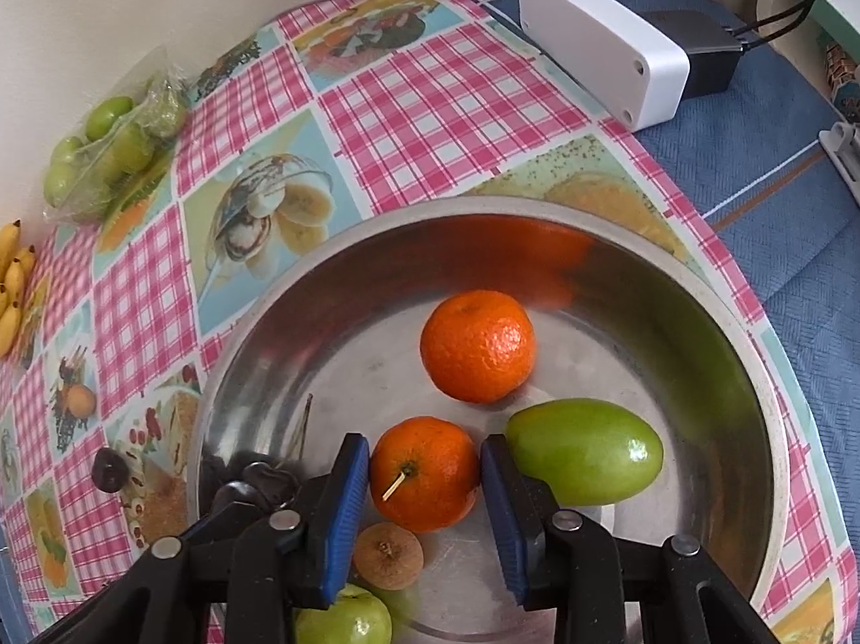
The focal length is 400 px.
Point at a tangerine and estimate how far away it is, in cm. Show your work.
Pixel: (478, 340)
Endpoints: (426, 370), (531, 322)
Span in the image = √((531 - 426)² + (370 - 322)²) = 115 px
Actual span ≈ 4.0 cm
Distance from the camera = focal length × actual span / span in the image = 400 × 4.0 / 115 = 13.9 cm
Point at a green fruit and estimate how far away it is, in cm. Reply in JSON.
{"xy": [595, 452], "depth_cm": 11.0}
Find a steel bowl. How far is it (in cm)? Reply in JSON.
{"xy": [631, 331], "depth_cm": 13.7}
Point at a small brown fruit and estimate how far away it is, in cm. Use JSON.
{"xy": [387, 552], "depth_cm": 13.0}
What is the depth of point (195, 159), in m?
0.256
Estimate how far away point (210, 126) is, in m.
0.266
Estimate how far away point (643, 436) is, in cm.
11.2
